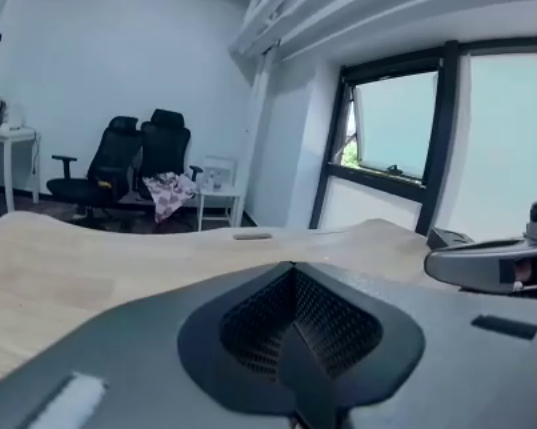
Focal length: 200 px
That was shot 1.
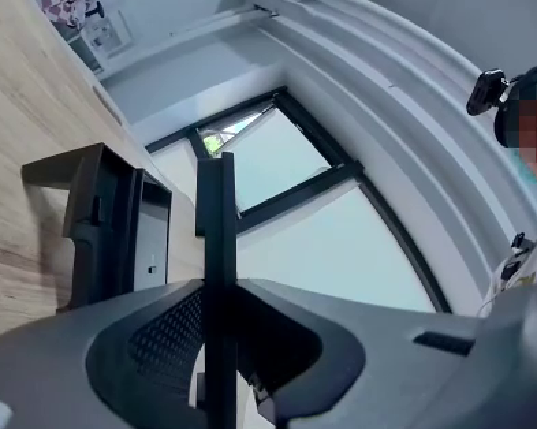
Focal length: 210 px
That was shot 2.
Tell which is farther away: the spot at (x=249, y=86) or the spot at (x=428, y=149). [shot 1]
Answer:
The spot at (x=249, y=86) is the farther one.
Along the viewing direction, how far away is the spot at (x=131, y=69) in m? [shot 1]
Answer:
Depth: 1.57 m.
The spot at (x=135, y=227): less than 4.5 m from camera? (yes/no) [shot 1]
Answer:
yes
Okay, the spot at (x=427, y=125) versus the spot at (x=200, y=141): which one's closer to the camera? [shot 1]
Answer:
That's the spot at (x=427, y=125).
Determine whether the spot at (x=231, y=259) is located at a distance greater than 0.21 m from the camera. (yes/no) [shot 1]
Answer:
yes
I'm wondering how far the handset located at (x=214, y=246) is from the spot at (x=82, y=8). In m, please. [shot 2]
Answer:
approx 2.06 m
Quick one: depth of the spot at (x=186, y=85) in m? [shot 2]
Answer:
About 1.31 m from the camera.
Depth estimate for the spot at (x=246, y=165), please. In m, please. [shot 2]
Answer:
I'd say 1.66 m.
